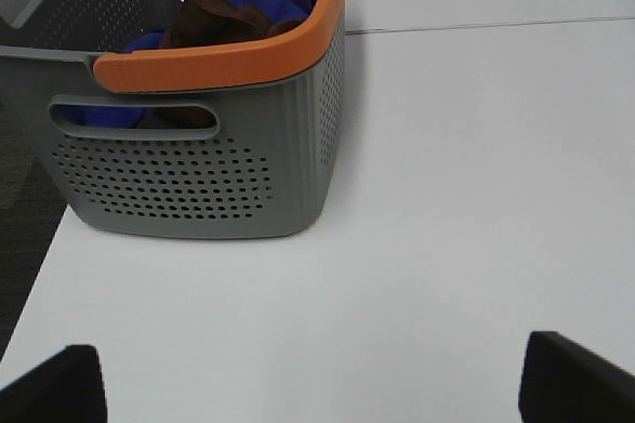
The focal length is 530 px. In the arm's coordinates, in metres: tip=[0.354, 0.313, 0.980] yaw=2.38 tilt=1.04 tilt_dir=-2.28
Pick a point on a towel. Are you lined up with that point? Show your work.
Towel: pixel (222, 17)
Going straight down, the gripper lands: below the picture
Gap right in the picture: about -0.086 m
Gap up in the picture: about 0.410 m
Picture right, in the arm's axes = (cos(yaw), sin(yaw)) = (cos(2.38), sin(2.38)) = (-0.724, 0.690)
Picture up, in the arm's axes = (-sin(yaw), cos(yaw)) = (-0.690, -0.724)
Move = gap right * picture right + gap up * picture up = -0.086 * (-0.724, 0.690) + 0.410 * (-0.690, -0.724) = (-0.221, -0.356) m
Target = tip + move = (0.354, 0.313) + (-0.221, -0.356) = (0.133, -0.043) m
Length of the move = sqrt((-0.221)^2 + (-0.356)^2) = 0.419 m
Lined up (within 0.02 m)? 0.419 >= 0.02, so no
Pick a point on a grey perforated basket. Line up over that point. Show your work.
Grey perforated basket: pixel (193, 184)
Going straight down, the gripper lands: below the picture
Gap right in the picture: about -0.102 m
Gap up in the picture: about 0.246 m
Picture right, in the arm's axes = (cos(yaw), sin(yaw)) = (cos(2.38), sin(2.38)) = (-0.724, 0.690)
Picture up, in the arm's axes = (-sin(yaw), cos(yaw)) = (-0.690, -0.724)
Move = gap right * picture right + gap up * picture up = -0.102 * (-0.724, 0.690) + 0.246 * (-0.690, -0.724) = (-0.096, -0.248) m
Target = tip + move = (0.354, 0.313) + (-0.096, -0.248) = (0.258, 0.065) m
Length of the move = sqrt((-0.096)^2 + (-0.248)^2) = 0.266 m
Lined up before moving (within 0.02 m)? 0.266 >= 0.02, so no
